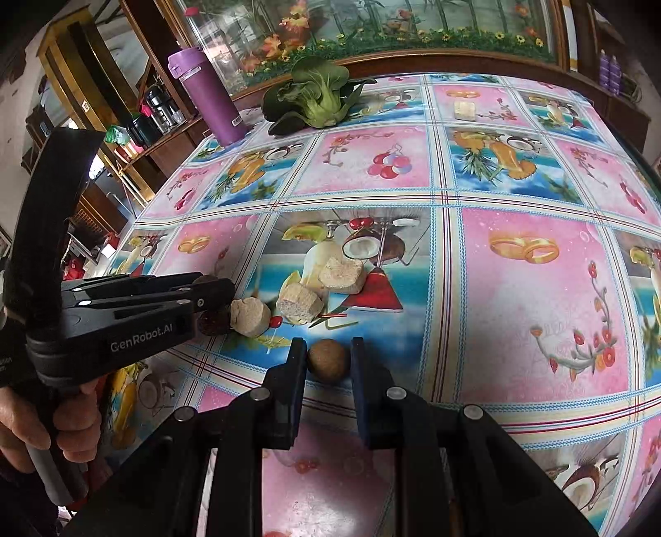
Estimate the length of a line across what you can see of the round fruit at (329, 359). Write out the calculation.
Physical span ≈ 2.1 cm
Edges: (328, 383), (330, 338)
Apparent span = √((330 - 328)² + (383 - 338)²) = 45 px
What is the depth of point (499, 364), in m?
0.099
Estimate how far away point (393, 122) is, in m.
0.257
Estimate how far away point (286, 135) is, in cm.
32.5
